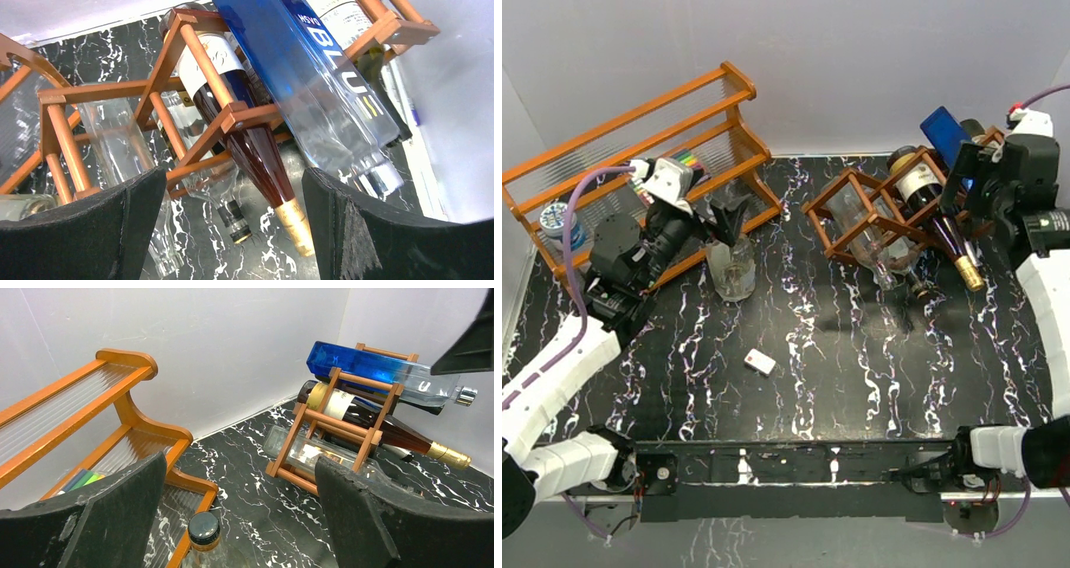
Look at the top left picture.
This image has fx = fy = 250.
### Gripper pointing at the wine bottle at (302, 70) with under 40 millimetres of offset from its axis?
no

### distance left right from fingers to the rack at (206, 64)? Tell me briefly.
It's 27 millimetres to the left.

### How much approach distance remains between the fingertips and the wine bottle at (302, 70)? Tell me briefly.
The wine bottle at (302, 70): 97 millimetres.

